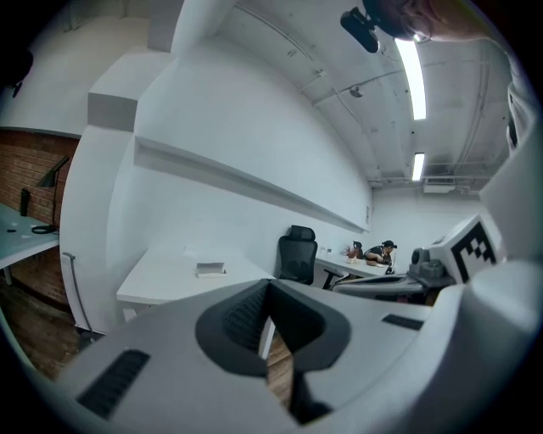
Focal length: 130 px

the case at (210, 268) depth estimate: 66 centimetres
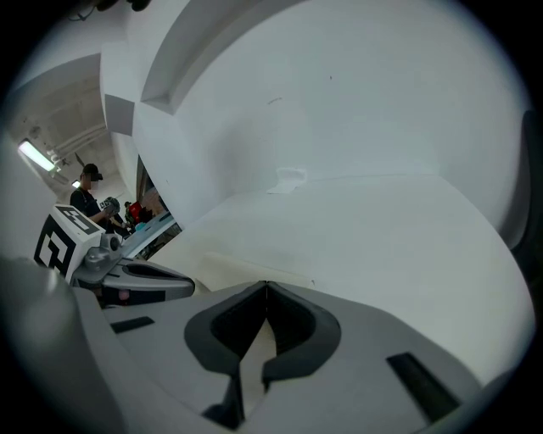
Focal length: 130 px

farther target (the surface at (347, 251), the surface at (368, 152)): the surface at (368, 152)
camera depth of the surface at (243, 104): 35 centimetres
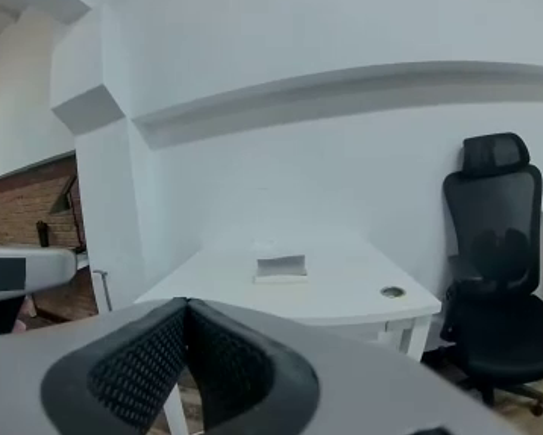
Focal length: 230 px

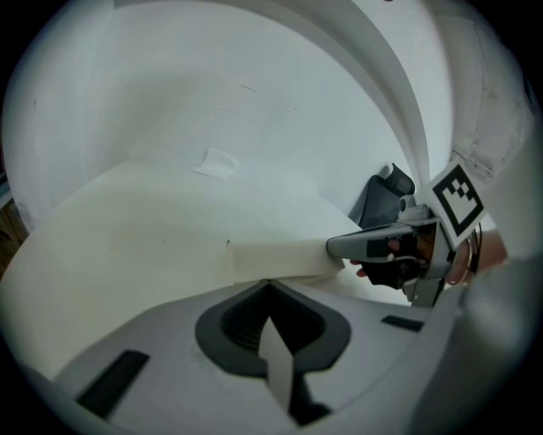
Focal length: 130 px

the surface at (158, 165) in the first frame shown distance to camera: 70 centimetres
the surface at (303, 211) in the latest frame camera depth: 36 centimetres
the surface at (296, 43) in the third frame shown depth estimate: 83 centimetres
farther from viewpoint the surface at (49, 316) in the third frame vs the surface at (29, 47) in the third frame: the surface at (49, 316) in the third frame
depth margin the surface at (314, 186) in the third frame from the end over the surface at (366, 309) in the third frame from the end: 32 centimetres
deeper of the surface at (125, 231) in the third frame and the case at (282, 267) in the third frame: the surface at (125, 231) in the third frame
